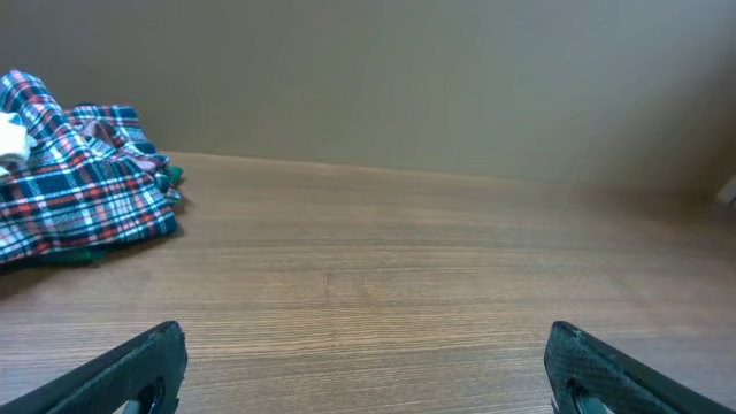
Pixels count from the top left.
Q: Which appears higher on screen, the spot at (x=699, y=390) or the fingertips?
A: The fingertips are higher in the picture.
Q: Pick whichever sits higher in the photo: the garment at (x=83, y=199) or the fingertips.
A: In the photo, the garment at (x=83, y=199) appears higher than the fingertips.
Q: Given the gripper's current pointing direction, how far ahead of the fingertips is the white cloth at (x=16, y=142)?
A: The white cloth at (x=16, y=142) is 23.1cm ahead.
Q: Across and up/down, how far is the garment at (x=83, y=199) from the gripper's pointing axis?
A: You'd move 25.1cm left and 6.3cm down.
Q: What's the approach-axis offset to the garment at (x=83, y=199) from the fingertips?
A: Something like 22.3cm.
